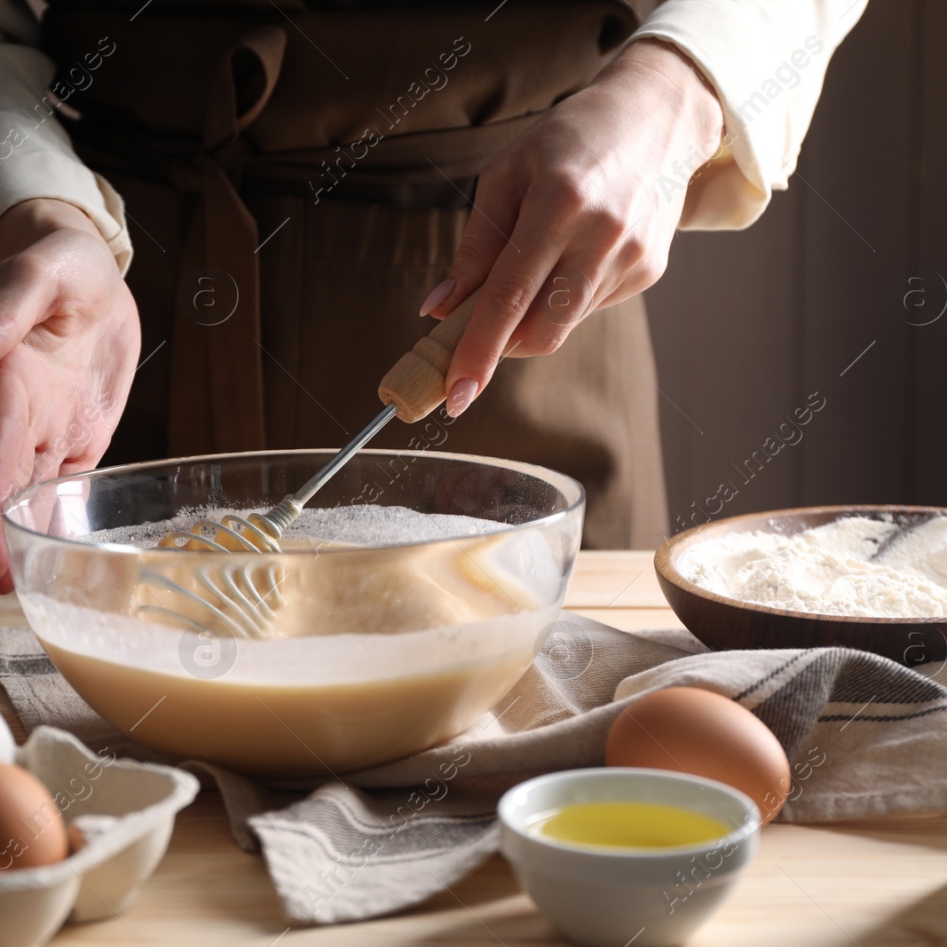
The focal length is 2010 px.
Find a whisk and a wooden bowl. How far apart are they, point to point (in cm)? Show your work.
Whisk: pixel (269, 528), depth ~ 77.0 cm
Wooden bowl: pixel (801, 625), depth ~ 76.7 cm
Gap across the image ~ 20.7 cm
Depth gap = 77.0 - 76.7 = 0.3 cm
Straight-line distance = sqrt(gap across the image**2 + depth gap**2) = sqrt(20.7**2 + 0.3**2) = 20.7 cm
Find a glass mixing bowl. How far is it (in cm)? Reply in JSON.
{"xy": [297, 603], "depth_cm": 68.3}
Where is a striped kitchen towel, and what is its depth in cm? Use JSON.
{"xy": [528, 734], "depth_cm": 70.7}
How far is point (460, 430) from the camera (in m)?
1.139
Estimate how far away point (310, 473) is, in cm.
86.1
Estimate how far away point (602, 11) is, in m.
1.074
